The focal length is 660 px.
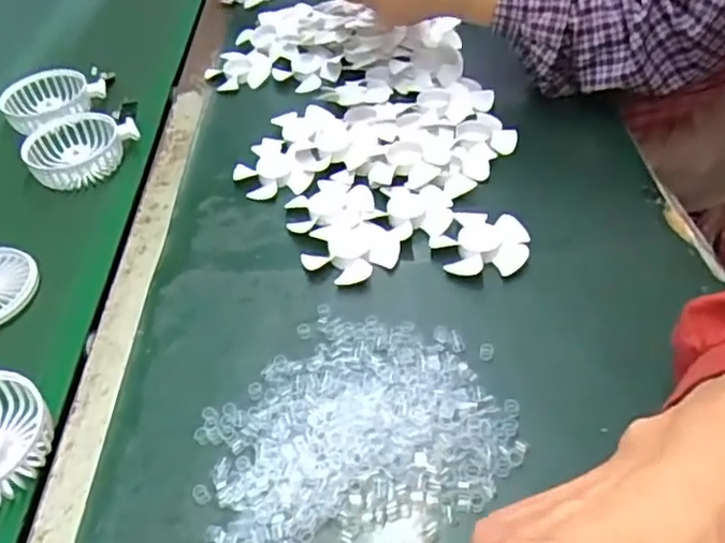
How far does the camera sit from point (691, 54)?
0.548 meters

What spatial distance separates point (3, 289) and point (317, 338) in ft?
0.866

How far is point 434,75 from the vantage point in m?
0.655

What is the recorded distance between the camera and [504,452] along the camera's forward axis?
0.376 m

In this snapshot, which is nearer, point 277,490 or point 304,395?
point 277,490

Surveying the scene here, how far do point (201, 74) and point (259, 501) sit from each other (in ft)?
1.669

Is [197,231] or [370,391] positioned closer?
[370,391]

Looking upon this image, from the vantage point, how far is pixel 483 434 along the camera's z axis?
0.383 metres

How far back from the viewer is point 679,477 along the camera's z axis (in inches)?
9.20

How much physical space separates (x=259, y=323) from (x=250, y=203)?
0.433 ft

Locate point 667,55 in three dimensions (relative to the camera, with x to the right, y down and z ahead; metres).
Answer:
(0.253, -0.180, 0.559)

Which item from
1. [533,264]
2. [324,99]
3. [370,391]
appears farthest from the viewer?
[324,99]

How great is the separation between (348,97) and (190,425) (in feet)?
1.189

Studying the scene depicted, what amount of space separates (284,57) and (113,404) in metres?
0.436

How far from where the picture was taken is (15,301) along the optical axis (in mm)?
509

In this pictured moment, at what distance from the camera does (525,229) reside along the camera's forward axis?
1.638 ft

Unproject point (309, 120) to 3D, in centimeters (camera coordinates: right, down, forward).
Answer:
(-4.9, -14.1, 61.4)

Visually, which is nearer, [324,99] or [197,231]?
[197,231]

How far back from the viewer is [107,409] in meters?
0.423

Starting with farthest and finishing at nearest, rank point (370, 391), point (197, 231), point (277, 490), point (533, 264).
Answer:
1. point (197, 231)
2. point (533, 264)
3. point (370, 391)
4. point (277, 490)

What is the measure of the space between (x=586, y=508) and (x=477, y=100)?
0.467 metres

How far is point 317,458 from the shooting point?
36.8 centimetres

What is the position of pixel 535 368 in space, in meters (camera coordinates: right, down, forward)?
(0.110, 0.062, 0.424)
